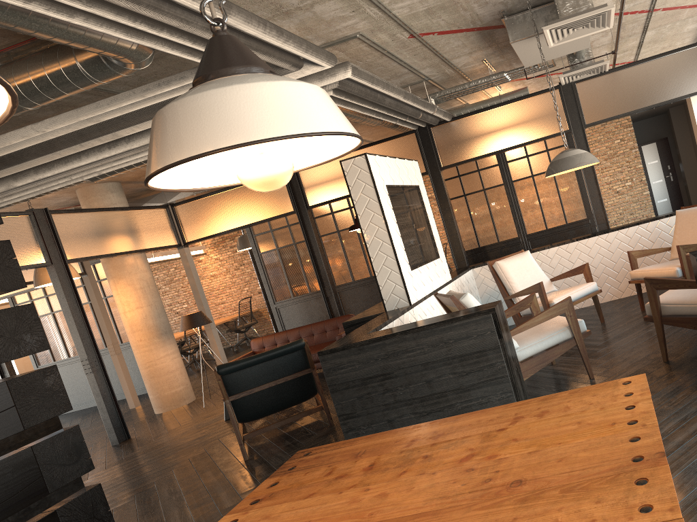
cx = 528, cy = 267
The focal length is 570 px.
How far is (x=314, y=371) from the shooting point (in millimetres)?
4834

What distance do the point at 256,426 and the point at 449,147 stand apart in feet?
13.3

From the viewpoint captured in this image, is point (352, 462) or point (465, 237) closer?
point (352, 462)

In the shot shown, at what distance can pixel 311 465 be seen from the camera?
66.3 inches

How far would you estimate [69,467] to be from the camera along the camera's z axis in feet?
10.8

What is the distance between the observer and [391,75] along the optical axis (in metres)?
6.12

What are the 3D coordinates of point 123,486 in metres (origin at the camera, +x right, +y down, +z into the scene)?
(-3.38, 1.84, 4.73)

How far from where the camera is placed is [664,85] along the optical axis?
7.08 meters

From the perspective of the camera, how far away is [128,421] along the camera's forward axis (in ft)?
25.1

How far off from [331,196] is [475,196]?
2082 millimetres

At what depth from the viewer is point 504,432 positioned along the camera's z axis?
5.00ft

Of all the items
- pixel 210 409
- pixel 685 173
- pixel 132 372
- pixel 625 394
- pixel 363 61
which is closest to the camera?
pixel 625 394

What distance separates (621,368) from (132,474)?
4.43m

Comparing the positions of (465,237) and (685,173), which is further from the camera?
(685,173)

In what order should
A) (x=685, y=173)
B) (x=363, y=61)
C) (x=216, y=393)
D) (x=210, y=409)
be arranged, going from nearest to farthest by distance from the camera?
(x=363, y=61), (x=210, y=409), (x=216, y=393), (x=685, y=173)

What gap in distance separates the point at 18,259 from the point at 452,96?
4.90 meters

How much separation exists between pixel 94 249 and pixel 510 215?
5273 millimetres

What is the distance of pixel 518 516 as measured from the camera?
1.09 metres

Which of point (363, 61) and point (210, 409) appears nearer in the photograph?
point (363, 61)

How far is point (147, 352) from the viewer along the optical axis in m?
7.47

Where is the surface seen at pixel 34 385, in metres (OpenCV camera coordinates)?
(-2.81, 0.68, 3.23)

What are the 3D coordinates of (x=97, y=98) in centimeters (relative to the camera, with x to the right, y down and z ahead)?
(-344, -135, 452)

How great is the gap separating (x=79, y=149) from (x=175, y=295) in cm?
1055
